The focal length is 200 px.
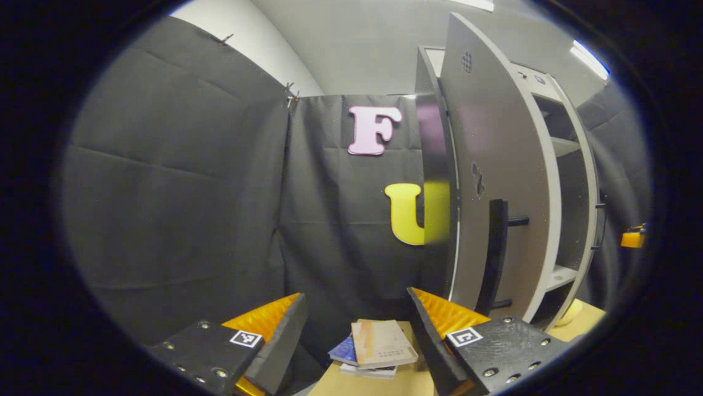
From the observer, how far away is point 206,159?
505 millimetres

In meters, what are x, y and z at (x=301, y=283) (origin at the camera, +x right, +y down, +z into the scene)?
(-0.215, 0.419, 0.758)

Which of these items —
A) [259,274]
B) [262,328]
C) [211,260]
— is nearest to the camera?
[262,328]

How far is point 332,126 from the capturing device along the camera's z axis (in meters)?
0.949

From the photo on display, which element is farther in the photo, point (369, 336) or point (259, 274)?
point (259, 274)

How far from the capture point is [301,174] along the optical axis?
86.9cm

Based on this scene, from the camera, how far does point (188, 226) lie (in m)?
0.427

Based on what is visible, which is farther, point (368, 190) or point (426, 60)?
point (368, 190)

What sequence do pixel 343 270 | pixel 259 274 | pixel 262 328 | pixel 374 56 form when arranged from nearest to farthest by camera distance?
1. pixel 262 328
2. pixel 259 274
3. pixel 343 270
4. pixel 374 56

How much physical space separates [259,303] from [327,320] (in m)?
0.338

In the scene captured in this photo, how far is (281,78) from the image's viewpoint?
123.6 cm

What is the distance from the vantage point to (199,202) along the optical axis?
0.476 metres

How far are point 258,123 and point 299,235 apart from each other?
0.592m

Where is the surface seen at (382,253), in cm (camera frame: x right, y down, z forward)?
(13.8, 28.0, 83.1)

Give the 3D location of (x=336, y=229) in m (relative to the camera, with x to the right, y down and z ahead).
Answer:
(-0.062, 0.156, 0.837)

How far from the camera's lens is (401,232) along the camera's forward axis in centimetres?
84.8

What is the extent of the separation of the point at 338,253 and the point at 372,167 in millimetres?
468

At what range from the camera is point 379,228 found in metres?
0.855

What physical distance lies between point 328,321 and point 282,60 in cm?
208.1

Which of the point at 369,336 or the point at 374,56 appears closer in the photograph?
the point at 369,336

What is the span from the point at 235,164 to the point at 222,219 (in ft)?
0.770

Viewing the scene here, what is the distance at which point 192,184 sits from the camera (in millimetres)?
454

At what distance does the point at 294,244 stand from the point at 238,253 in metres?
0.254
